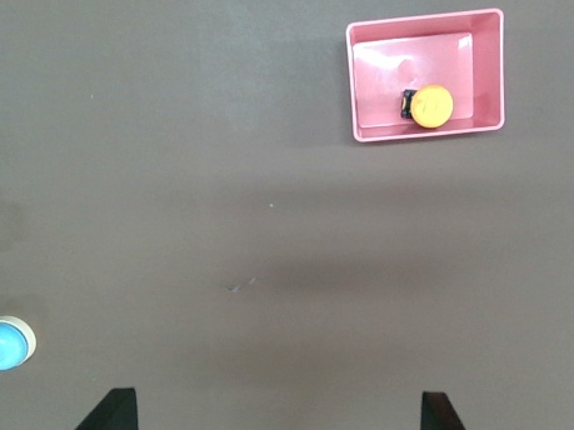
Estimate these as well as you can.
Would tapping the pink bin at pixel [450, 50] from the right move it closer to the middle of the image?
yes
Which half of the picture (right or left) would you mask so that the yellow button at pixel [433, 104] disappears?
right
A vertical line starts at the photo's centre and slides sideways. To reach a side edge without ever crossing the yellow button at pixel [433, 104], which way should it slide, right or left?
left
